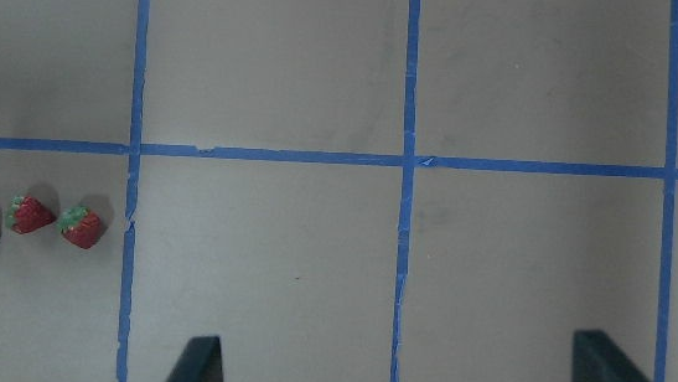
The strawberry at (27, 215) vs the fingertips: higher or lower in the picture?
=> higher
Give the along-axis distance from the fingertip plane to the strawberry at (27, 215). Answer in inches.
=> 12.4 inches
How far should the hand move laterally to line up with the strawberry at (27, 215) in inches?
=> 11.3 inches left
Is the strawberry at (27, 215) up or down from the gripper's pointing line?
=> down
